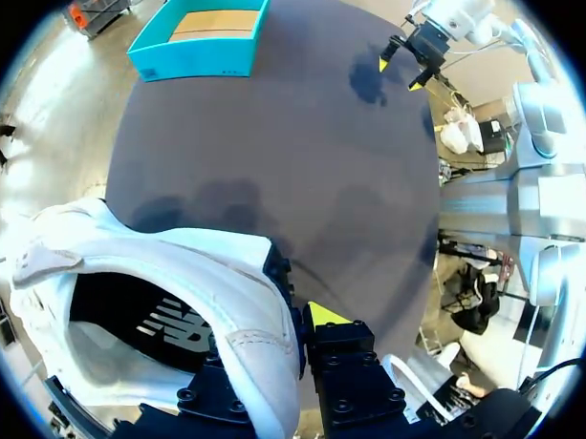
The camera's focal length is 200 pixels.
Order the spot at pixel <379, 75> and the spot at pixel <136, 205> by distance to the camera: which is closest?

spot at pixel <136, 205>

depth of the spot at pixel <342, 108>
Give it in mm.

468

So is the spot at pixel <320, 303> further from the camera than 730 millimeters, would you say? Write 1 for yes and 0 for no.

0

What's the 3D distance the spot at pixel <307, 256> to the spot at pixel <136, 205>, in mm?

416

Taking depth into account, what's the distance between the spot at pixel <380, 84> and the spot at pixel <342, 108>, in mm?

211

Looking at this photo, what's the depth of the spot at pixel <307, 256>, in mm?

451

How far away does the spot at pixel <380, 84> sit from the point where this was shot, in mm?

501

